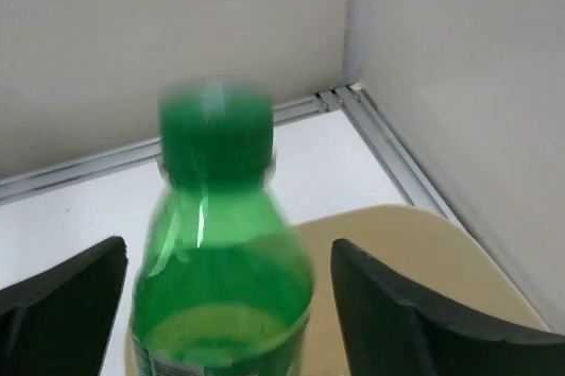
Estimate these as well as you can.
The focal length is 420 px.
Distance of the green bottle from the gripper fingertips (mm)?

24

